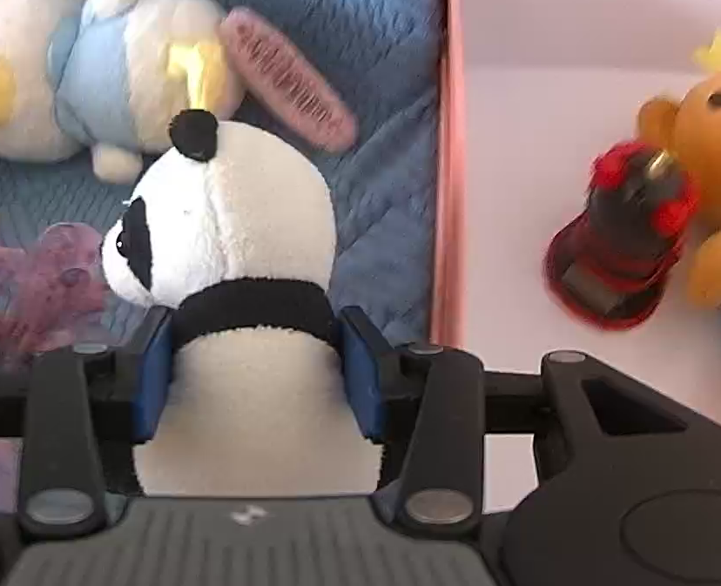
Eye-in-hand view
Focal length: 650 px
[request] Checking: how far is the surface at [564, 405] from my camera right now?
[reply] roughly 8.5 cm
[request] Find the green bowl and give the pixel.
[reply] not in this picture
[request] Locate a small plush panda and estimate the distance from the camera (centimetres).
[reply] [232, 227], 12.9 cm
[request] please estimate depth for the blue quilted sofa seat seen at [373, 185]
[reply] roughly 42.8 cm
[request] How far does the surface at [225, 0] lie from the point of view of this shot?
[reply] roughly 36.9 cm
